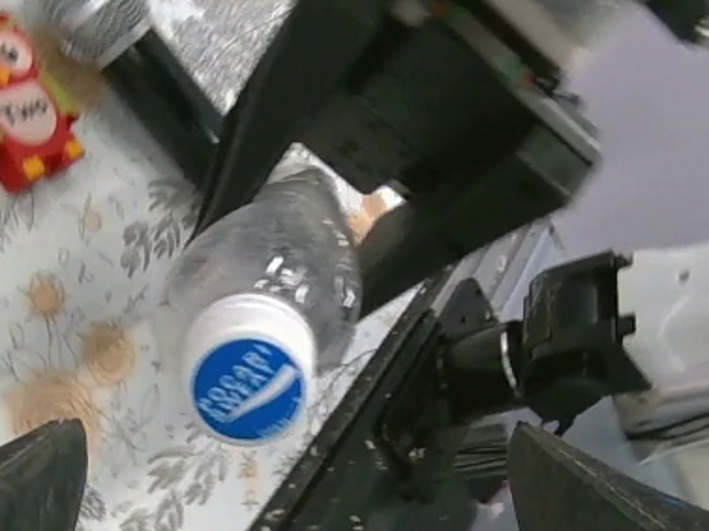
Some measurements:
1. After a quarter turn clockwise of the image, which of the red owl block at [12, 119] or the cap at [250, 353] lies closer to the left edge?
the cap
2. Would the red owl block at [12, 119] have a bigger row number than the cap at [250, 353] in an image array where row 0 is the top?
no
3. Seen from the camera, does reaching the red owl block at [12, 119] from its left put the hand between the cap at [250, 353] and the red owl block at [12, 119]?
no
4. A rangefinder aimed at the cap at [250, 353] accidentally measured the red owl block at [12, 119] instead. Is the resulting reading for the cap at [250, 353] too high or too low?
too high
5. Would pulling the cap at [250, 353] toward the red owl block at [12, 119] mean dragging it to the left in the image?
yes
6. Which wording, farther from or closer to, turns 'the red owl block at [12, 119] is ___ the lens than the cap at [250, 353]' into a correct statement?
farther from
